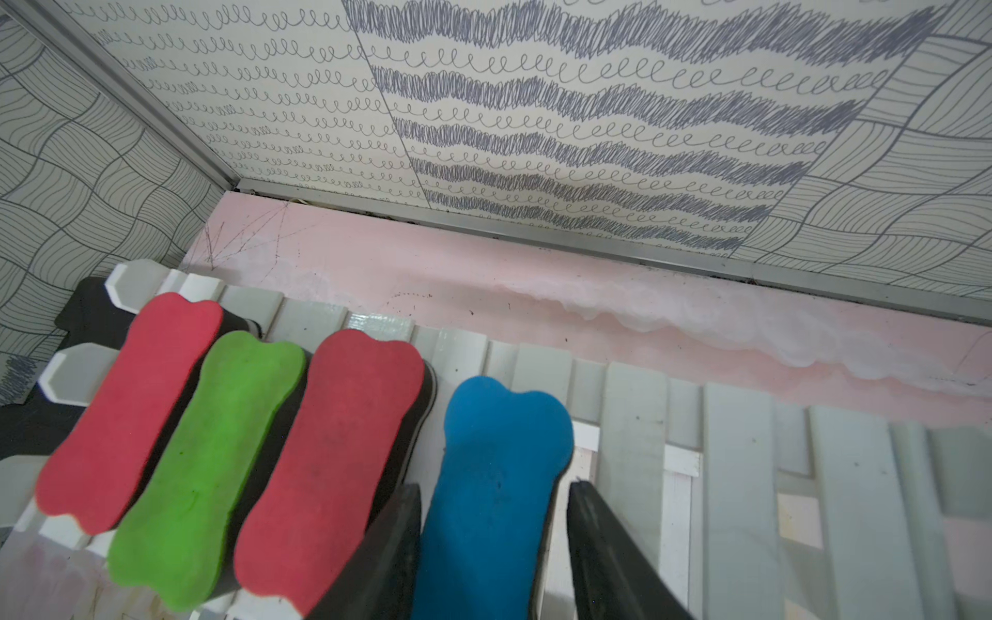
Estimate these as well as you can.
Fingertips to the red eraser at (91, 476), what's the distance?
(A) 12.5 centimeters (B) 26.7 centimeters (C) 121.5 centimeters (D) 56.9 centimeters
(A) 12.5 centimeters
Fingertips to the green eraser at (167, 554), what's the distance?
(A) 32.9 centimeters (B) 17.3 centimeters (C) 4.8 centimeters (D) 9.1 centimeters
(D) 9.1 centimeters
